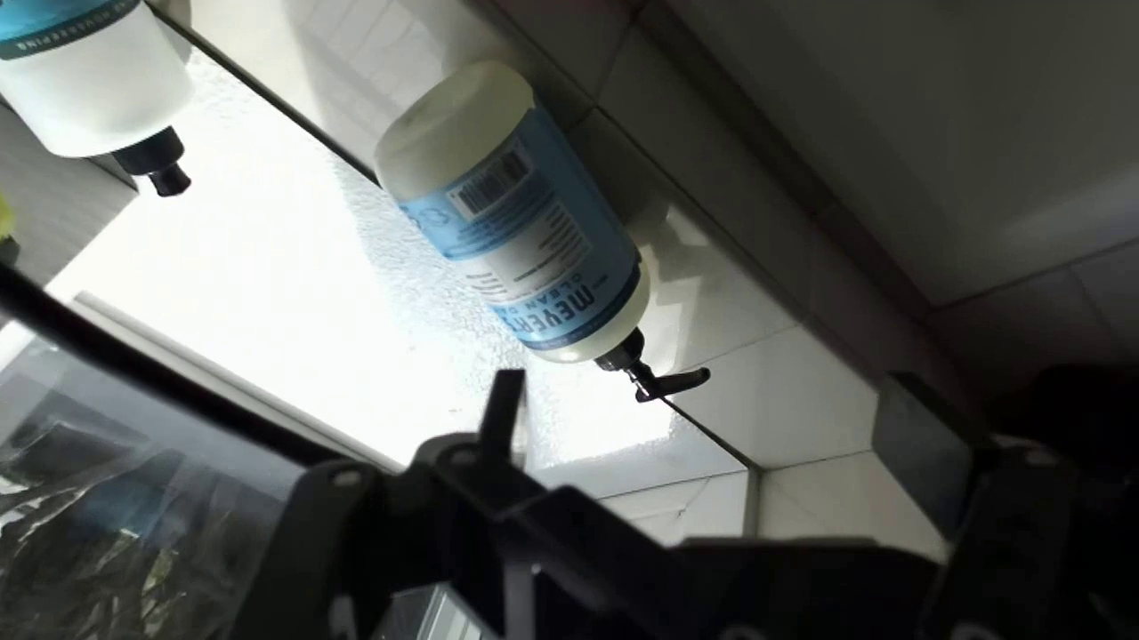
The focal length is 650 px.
1. Is the smooth printed label at (520, 223) narrow enough for a 4 in grip? (yes/no)
yes
2. Quick check: is the bottle at (480, 172) more than 1 in wide? (yes/no)
yes
3. what's the camera-frame offset from the bottle at (480, 172) to the smooth printed label at (520, 223) (left/right, up/down, forward/back)? [inches]
0.5 in right, 0.6 in down, 0.5 in forward
